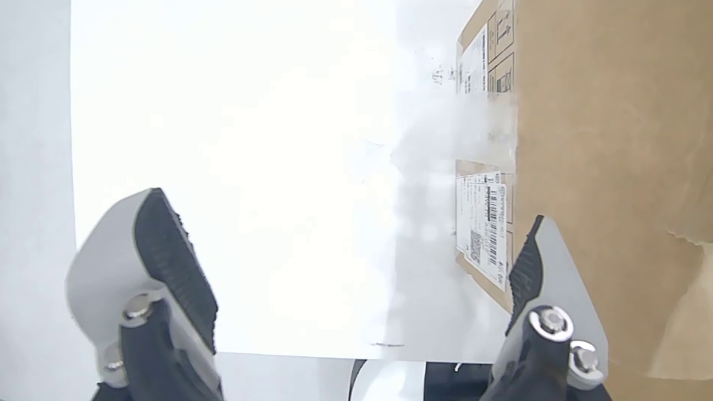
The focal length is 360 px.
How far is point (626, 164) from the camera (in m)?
0.151
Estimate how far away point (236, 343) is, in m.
0.408
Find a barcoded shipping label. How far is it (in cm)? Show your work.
Position in the image: (479, 202)
Edge pixels: (481, 174), (481, 273)
Span in the image = 273 - 174 = 99 px
Real span ≈ 8.3 cm
Depth = focal length × real span / span in the image = 360 × 8.3 / 99 = 30.2 cm
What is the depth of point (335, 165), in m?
0.386
